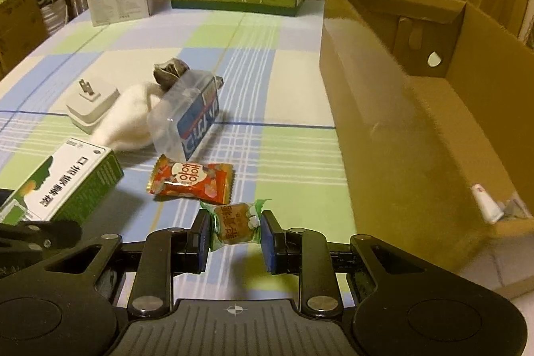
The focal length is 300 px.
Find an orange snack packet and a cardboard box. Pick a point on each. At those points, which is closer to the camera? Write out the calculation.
Orange snack packet: at (192, 183), depth ≈ 24.0 cm
Cardboard box: at (415, 125), depth ≈ 11.8 cm
Depths: 11.8 < 24.0
Closer: cardboard box
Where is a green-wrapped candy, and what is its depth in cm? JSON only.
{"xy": [234, 223], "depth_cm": 13.6}
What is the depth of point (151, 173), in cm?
26.8
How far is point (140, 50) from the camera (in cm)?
45.5
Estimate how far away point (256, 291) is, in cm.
18.5
